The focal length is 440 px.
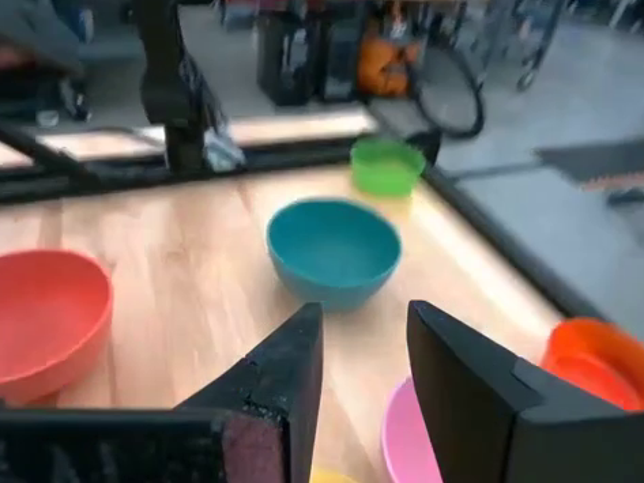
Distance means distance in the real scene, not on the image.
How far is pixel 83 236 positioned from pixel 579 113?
3891 mm

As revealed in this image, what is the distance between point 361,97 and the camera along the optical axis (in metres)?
3.17

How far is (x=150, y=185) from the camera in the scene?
63.0 centimetres

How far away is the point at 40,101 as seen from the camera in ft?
8.05

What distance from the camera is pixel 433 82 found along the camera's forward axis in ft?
11.91

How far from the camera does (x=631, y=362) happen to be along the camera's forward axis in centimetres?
44.7

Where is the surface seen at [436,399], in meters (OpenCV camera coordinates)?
(0.022, 0.031, 0.086)

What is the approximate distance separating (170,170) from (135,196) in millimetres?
64

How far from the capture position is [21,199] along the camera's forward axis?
1.865 feet

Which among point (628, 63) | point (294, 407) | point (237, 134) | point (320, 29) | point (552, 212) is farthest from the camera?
point (628, 63)

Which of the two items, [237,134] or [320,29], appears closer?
[237,134]

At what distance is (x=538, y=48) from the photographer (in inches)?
148.97

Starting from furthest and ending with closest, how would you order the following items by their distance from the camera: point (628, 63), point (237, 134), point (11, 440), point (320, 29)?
1. point (628, 63)
2. point (320, 29)
3. point (237, 134)
4. point (11, 440)

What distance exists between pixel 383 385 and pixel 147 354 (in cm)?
22.8

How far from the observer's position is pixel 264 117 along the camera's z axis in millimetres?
2787

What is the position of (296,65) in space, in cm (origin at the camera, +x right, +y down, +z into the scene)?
(-16.7, -112.7, 283.4)

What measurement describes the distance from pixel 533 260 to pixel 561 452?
578 mm

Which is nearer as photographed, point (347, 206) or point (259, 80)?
point (347, 206)

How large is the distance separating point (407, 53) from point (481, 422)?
3.33m

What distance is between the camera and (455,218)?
25.78 inches

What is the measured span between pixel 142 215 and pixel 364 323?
32.5cm

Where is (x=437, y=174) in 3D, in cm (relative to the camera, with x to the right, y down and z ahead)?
(18.9, -10.9, 72.4)

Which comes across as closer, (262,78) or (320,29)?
(320,29)
